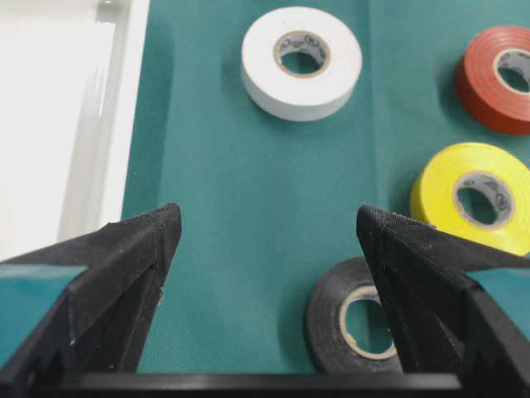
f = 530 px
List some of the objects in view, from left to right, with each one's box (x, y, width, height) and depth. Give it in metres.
white plastic tray: [0, 0, 149, 260], 0.331 m
white tape roll: [242, 7, 120, 114], 0.317 m
black tape roll: [306, 257, 96, 116], 0.261 m
yellow tape roll: [411, 143, 119, 112], 0.304 m
red tape roll: [455, 27, 75, 108], 0.330 m

